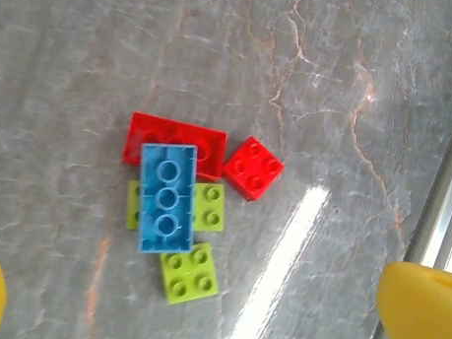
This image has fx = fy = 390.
left or right from the fingertips to the yellow-green brick located at (210, 207) - Right.
the light blue brick located at (167, 197) left/right of gripper - Left.
forward fingertip travel left to the yellow-green brick located at (210, 207) - 5.6 in.
fingertips to the small square red brick located at (254, 168) - 6.8 in.
